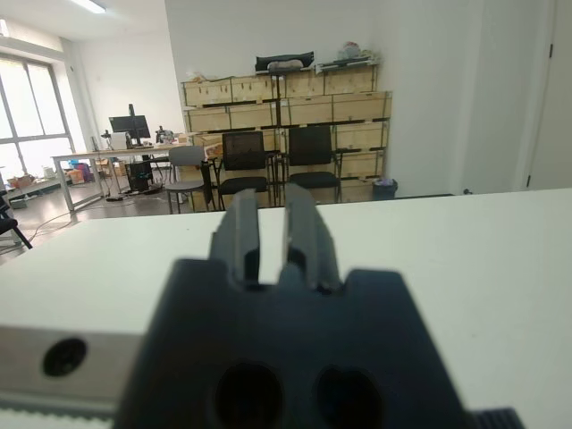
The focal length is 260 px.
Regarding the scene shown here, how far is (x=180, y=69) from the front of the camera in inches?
115.78

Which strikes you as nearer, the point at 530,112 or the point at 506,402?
the point at 506,402

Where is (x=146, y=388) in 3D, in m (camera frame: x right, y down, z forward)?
(-0.019, 0.027, 0.040)

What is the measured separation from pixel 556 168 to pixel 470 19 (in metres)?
1.385

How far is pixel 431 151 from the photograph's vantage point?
101.04 inches

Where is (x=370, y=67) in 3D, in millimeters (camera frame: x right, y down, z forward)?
(1021, -1513, 2685)

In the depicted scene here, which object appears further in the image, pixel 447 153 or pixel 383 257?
pixel 447 153

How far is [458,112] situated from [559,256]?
259.9 centimetres

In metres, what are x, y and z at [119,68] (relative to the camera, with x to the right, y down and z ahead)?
(-2.649, -2.587, 4.601)

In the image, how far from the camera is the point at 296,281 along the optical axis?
0.203 feet

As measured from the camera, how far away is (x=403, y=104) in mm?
2496

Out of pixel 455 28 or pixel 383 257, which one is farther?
pixel 455 28

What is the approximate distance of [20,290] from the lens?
376 millimetres

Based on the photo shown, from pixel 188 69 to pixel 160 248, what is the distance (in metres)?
3.050

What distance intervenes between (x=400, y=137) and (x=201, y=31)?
2.356 m

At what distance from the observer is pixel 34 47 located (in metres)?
3.986

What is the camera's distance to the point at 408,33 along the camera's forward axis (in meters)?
2.226

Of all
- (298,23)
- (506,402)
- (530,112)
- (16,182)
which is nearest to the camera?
(506,402)

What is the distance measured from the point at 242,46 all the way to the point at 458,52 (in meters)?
2.039

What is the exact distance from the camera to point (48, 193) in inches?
176.33

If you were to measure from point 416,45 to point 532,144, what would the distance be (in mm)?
1263

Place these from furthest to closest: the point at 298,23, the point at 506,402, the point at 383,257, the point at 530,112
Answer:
1. the point at 298,23
2. the point at 530,112
3. the point at 383,257
4. the point at 506,402

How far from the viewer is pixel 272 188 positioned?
269.4 cm
